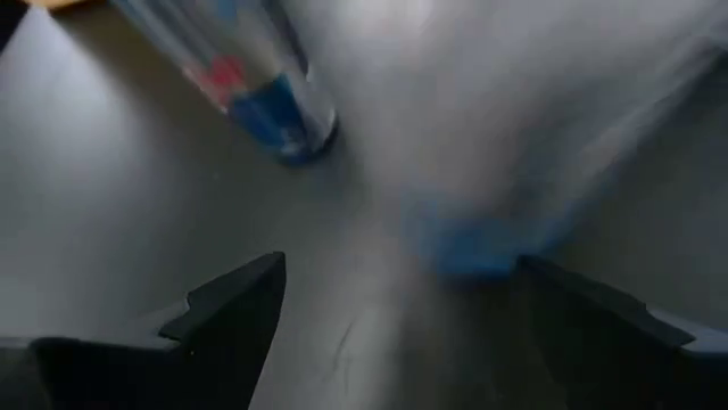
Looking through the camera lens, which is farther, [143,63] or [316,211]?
[143,63]

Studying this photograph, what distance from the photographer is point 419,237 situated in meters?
0.194

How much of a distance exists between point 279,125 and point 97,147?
0.597 ft

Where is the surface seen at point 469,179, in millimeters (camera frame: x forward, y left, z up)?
(199, -55, 16)

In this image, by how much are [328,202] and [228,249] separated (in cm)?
6.7

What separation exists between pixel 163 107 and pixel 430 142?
0.682 feet

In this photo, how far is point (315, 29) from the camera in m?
0.270

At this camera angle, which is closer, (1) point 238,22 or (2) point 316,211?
(1) point 238,22

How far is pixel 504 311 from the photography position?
0.560 feet

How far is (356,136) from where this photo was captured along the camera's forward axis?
0.744ft

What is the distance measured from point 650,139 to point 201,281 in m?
0.253

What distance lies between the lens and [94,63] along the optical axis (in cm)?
32.4

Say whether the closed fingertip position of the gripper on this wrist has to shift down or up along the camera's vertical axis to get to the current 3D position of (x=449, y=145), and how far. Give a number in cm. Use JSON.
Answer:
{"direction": "up", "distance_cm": 5.5}

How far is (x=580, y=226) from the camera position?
17.6cm

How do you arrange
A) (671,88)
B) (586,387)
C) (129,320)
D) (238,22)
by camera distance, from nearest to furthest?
(586,387), (238,22), (671,88), (129,320)

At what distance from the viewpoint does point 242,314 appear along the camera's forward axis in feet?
0.259

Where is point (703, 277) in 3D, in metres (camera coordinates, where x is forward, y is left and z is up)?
(0.157, -0.144, -0.029)

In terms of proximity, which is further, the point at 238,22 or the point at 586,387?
the point at 238,22

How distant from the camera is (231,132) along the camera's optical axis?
0.253m

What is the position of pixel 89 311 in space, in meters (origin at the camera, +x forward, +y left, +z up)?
(0.227, 0.174, -0.064)

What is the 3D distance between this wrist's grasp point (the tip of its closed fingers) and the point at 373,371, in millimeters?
88

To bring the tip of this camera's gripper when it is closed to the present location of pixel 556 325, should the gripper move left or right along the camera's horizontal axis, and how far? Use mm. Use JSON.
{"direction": "right", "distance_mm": 34}

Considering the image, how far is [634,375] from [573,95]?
0.584 ft

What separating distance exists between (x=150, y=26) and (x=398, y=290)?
0.515 feet

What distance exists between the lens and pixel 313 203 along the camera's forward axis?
21.7 centimetres

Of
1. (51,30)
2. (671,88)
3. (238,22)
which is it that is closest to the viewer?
(238,22)

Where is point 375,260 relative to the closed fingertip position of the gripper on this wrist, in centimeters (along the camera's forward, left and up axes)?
(8.5, 0.6, -0.8)
